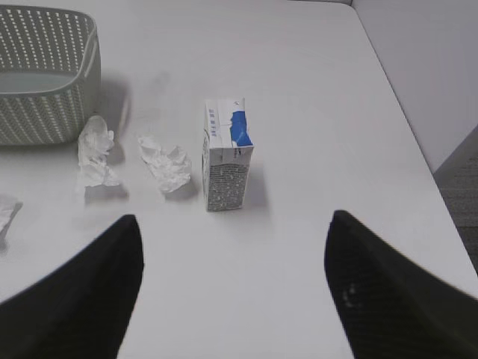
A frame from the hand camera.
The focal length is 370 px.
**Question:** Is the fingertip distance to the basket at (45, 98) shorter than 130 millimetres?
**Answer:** no

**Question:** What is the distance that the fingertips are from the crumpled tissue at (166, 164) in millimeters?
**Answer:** 284

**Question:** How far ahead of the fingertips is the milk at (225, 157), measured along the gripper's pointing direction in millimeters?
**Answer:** 197

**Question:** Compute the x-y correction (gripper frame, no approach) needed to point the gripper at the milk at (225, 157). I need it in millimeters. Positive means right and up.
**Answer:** (-6, -53)

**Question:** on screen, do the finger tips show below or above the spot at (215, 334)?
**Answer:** above

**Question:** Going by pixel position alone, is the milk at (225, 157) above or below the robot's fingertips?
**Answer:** above

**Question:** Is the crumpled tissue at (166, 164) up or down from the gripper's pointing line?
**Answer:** down

